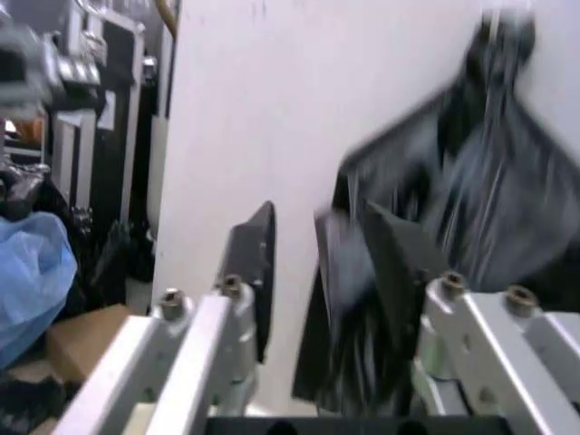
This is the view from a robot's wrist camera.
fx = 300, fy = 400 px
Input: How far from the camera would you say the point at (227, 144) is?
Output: About 69.0 cm
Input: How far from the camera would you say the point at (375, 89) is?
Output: About 46.8 cm
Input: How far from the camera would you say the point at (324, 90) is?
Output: About 52.6 cm
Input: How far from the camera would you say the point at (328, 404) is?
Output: About 45.2 cm
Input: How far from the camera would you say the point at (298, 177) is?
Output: About 56.1 cm
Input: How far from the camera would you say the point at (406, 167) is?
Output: About 38.2 cm
